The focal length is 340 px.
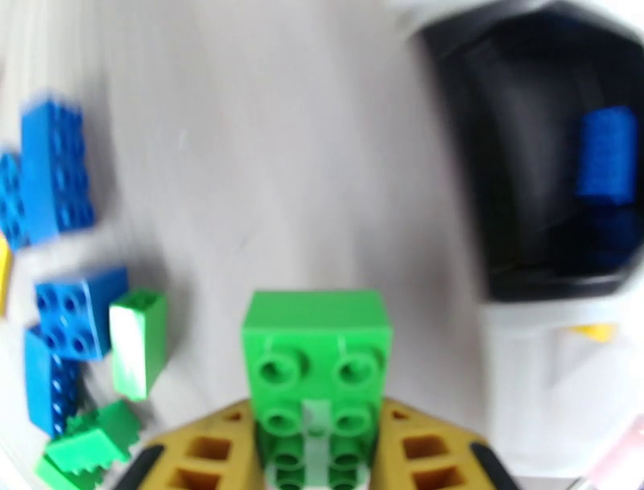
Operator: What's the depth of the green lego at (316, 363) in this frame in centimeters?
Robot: 6.7
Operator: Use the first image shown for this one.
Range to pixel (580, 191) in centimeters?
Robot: 16.6
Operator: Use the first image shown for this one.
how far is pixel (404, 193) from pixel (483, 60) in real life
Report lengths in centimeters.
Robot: 7.2
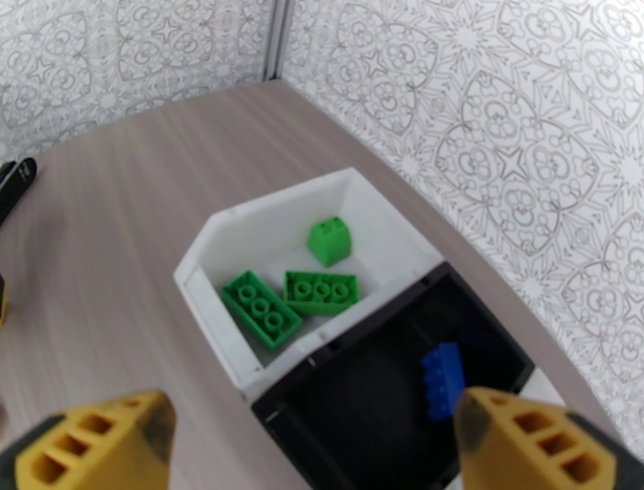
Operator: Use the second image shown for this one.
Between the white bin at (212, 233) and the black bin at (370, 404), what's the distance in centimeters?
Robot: 18.4
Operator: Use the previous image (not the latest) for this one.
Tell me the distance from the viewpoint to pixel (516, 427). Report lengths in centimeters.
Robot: 13.8
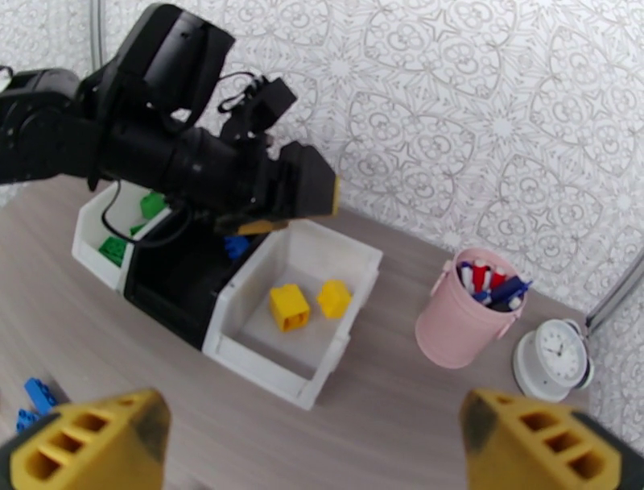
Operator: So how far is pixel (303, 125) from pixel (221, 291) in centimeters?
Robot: 32.5
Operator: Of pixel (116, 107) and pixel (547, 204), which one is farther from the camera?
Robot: pixel (547, 204)
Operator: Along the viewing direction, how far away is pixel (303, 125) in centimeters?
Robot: 51.9
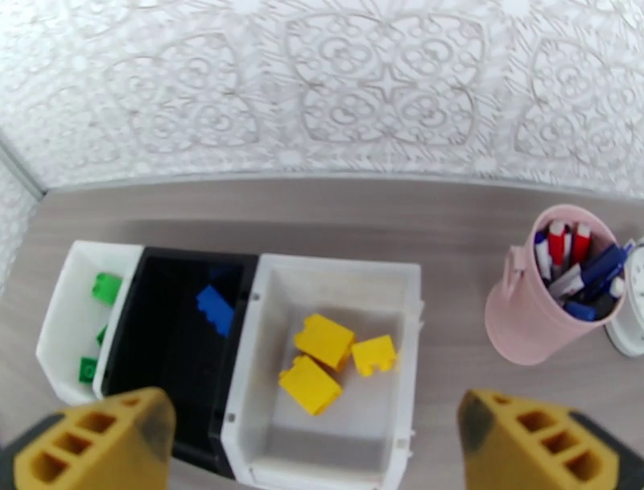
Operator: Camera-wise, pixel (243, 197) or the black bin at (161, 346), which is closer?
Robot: black bin at (161, 346)
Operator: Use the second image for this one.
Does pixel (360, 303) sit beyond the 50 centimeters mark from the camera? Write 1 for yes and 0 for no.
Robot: 0
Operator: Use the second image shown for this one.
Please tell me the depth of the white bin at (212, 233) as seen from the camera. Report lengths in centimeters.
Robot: 24.1
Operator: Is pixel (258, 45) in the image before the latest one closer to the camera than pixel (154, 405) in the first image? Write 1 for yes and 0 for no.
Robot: 0
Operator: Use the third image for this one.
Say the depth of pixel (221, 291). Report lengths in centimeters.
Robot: 30.6
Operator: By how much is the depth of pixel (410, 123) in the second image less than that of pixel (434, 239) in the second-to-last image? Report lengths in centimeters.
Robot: 11.0
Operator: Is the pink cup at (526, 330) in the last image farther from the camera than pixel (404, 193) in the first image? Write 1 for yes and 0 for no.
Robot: 1
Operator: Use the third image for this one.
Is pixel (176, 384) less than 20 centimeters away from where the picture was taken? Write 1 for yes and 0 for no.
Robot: 0
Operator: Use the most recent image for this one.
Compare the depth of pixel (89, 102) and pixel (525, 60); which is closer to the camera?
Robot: pixel (525, 60)
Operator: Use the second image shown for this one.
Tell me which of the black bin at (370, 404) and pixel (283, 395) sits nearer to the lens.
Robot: pixel (283, 395)
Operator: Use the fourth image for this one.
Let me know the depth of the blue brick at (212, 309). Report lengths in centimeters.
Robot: 28.9
